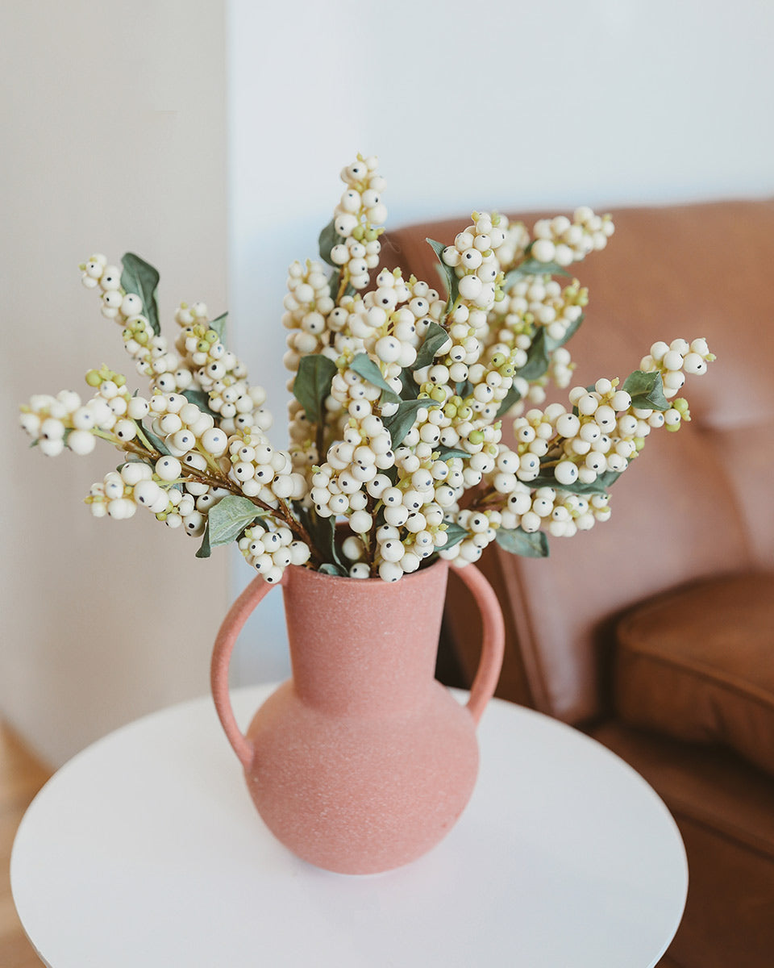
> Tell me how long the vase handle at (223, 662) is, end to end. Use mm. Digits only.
129
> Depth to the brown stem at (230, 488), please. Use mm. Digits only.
884
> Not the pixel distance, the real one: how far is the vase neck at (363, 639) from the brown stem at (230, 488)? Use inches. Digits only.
5.3
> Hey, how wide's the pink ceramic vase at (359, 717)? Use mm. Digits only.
195
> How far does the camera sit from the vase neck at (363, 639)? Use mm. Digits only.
923
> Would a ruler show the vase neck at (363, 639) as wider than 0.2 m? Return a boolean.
False
